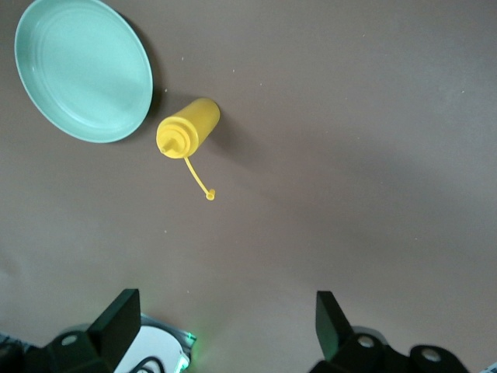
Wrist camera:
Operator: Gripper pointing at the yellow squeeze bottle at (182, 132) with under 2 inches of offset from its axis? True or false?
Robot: false
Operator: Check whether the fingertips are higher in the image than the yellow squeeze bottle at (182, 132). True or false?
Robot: false
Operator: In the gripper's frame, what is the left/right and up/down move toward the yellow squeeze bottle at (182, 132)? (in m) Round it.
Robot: left by 0.06 meters, up by 0.10 meters
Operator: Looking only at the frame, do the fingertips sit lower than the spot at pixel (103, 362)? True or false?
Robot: false
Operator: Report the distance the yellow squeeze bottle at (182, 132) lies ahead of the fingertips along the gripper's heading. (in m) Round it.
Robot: 0.17 meters
